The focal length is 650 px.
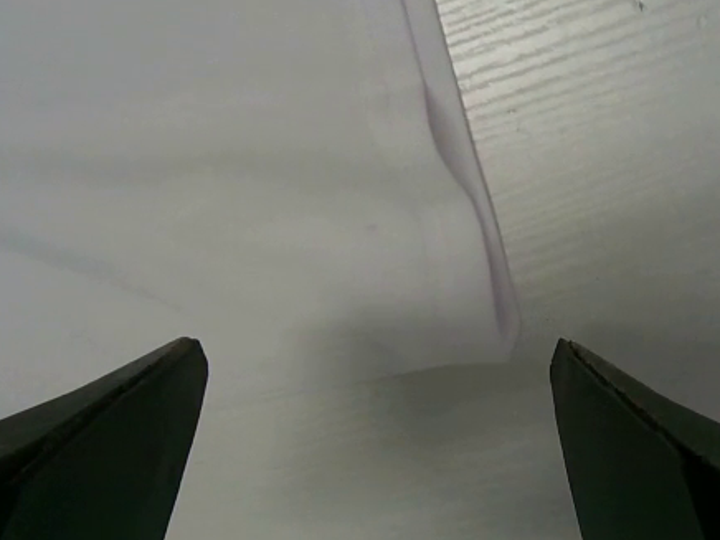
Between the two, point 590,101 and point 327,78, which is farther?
point 327,78

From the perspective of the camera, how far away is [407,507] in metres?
0.22

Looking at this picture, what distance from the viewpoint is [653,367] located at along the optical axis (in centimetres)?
18.4

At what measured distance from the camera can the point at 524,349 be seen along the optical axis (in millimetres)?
195

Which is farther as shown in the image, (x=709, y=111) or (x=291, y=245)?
(x=291, y=245)

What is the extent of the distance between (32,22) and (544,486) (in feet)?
0.75

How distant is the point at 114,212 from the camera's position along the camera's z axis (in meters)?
0.23

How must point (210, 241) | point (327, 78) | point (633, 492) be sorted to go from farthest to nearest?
point (210, 241)
point (327, 78)
point (633, 492)

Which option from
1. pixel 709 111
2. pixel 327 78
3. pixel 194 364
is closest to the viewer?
pixel 194 364

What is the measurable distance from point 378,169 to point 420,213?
1.8 centimetres

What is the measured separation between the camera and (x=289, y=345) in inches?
8.58

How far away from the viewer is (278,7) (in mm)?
198

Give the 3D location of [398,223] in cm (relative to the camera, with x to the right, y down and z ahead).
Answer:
(1.2, -1.4, 19.9)

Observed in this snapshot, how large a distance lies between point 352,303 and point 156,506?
3.88 inches

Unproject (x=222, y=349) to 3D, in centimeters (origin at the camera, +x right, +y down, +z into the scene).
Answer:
(-4.7, 2.7, 22.6)

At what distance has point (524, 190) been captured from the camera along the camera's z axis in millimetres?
186

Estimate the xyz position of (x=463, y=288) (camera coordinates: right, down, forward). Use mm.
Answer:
(32, 6, 196)

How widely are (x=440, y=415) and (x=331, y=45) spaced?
4.70 inches

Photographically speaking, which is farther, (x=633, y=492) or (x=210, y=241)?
(x=210, y=241)

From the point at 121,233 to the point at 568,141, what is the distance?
0.496ft

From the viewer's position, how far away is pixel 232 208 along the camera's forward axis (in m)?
0.21

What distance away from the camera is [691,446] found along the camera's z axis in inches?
3.29
